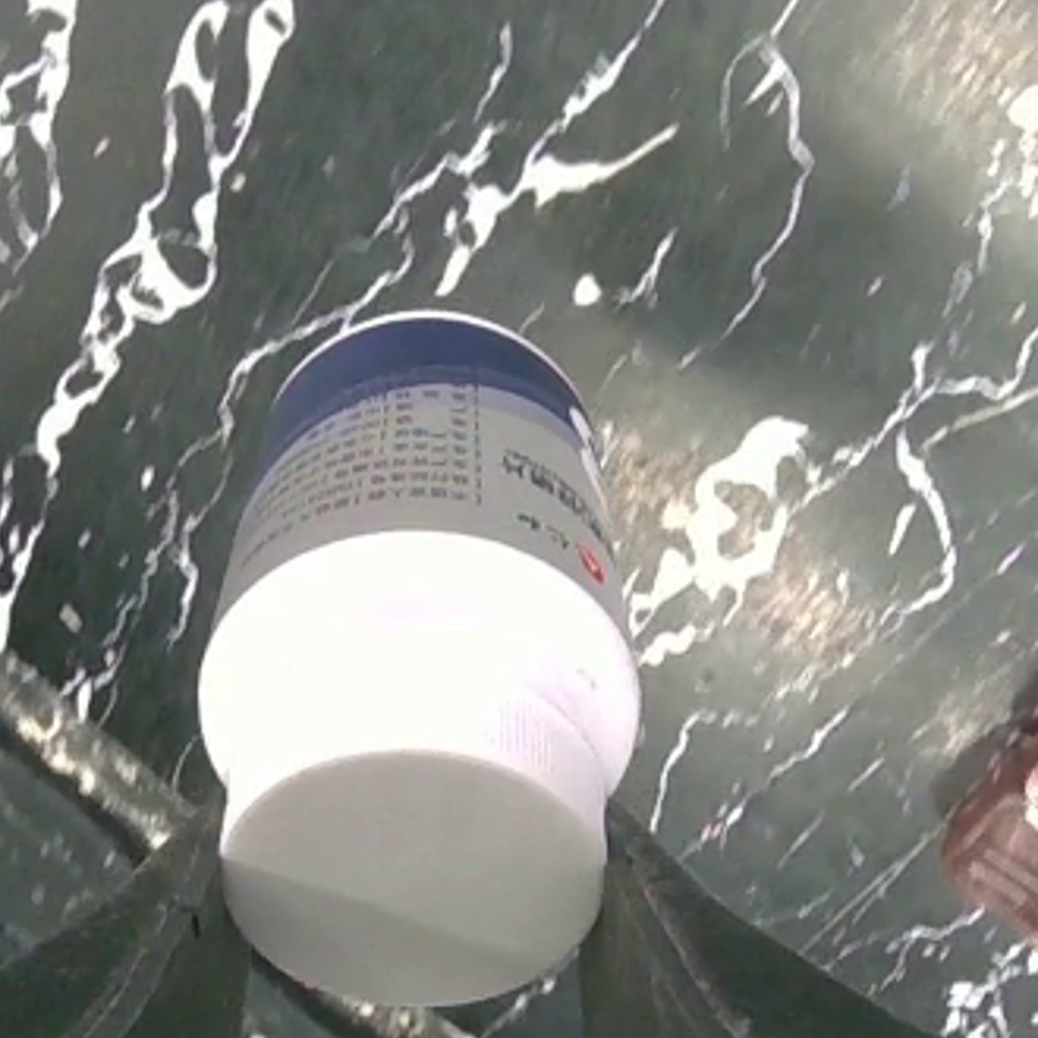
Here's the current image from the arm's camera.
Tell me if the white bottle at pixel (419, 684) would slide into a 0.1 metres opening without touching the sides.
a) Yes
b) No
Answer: a) Yes
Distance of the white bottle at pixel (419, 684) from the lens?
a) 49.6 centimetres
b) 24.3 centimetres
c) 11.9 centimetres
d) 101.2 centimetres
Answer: c) 11.9 centimetres
